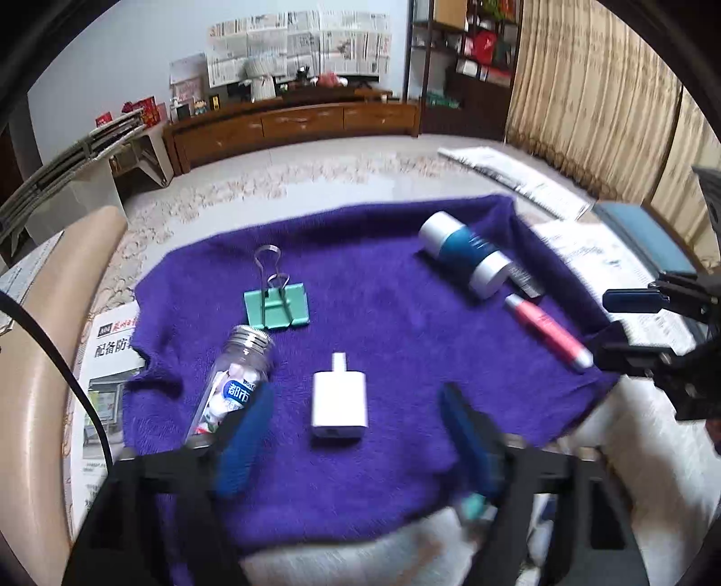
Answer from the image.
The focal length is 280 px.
<question>Depth-wise, how much farther is pixel x=315, y=205 than pixel x=306, y=215?</question>
<answer>82 mm</answer>
<question>How much further from the lens than pixel x=342, y=528 is pixel x=161, y=120?</question>
<answer>1146 mm</answer>
<question>how far away is pixel x=414, y=330 from the camera in this shot</question>
<answer>185 mm</answer>
<question>How far is it from pixel x=315, y=205 over to pixel x=161, y=120?</question>
<answer>2062 mm</answer>
<question>depth from camera for pixel x=272, y=452</question>
<answer>133 mm</answer>
